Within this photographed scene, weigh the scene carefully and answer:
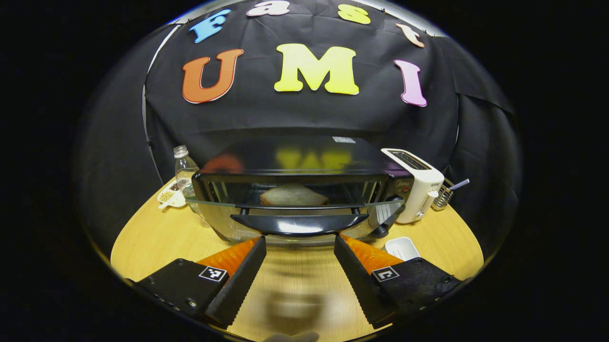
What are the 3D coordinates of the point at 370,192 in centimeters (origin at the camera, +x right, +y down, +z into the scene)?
(10.6, 3.2, 22.1)

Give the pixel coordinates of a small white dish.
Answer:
[402,248]

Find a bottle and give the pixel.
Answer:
(183,171)

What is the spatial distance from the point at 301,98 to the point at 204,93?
0.423 m

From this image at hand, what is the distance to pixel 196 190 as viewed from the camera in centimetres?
17.8

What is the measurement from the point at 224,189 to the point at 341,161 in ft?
0.644

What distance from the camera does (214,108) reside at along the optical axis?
0.494 m

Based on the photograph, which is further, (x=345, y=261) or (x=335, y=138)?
(x=335, y=138)

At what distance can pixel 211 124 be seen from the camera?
1.708ft

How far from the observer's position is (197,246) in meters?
0.238

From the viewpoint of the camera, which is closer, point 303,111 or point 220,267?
point 220,267

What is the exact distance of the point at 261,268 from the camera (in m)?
0.222

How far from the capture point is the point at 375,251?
10.2 cm

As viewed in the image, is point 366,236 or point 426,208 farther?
point 426,208

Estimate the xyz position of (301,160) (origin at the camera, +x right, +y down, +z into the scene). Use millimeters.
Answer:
(-2, -22, 216)

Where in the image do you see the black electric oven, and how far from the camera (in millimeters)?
(295, 159), 221 millimeters

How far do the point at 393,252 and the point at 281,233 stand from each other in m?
0.261

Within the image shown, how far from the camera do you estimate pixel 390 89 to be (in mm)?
501

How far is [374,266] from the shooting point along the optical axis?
0.261 feet

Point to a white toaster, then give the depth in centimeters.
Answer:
(426,187), 24.8 centimeters

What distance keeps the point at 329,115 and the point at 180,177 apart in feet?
1.817
